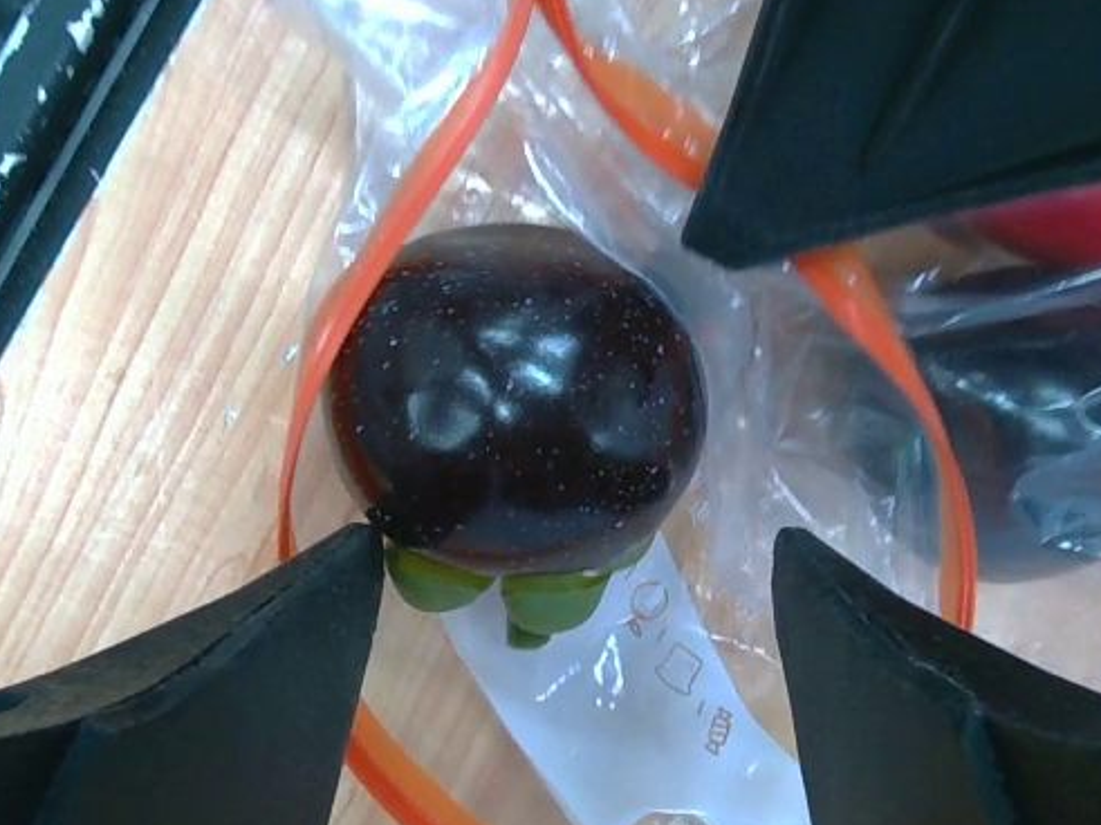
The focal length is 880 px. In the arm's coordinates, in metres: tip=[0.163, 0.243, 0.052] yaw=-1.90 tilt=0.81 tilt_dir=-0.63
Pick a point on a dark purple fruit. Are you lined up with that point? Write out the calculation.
Dark purple fruit: at (516, 379)
Spot straight below the gripper: (574, 550)
Gap right in the image: about -0.012 m
Gap up in the image: about 0.030 m
Image right, in the arm's axes = (cos(yaw), sin(yaw)) = (cos(-1.90), sin(-1.90)) = (-0.323, -0.946)
Image up, in the arm's axes = (-sin(yaw), cos(yaw)) = (0.946, -0.323)
Move = gap right * image right + gap up * image up = -0.012 * (-0.323, -0.946) + 0.030 * (0.946, -0.323) = (0.032, 0.002) m
New position = tip + move = (0.163, 0.243) + (0.032, 0.002) = (0.195, 0.245) m
Distance to move = sqrt(0.032^2 + 0.002^2) = 0.032 m
Lined up (within 0.02 m)? 0.032 >= 0.02, so no
